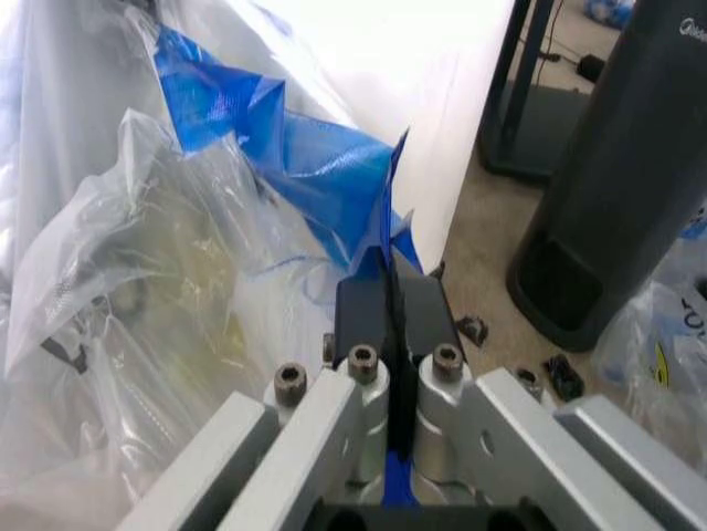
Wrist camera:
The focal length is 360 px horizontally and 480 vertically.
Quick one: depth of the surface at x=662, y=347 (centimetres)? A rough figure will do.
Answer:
69
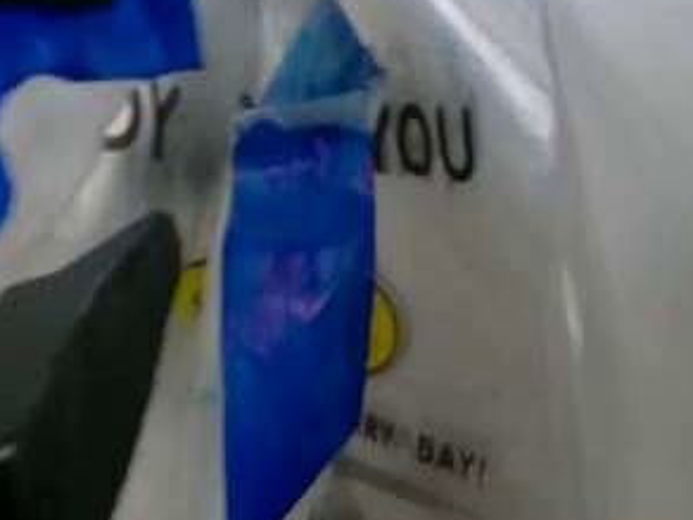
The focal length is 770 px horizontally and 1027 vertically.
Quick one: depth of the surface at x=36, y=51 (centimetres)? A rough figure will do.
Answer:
24
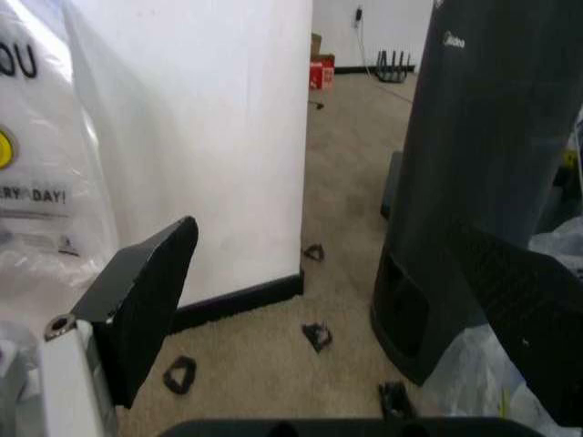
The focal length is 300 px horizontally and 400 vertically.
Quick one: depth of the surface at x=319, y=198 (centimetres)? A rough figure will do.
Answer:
117
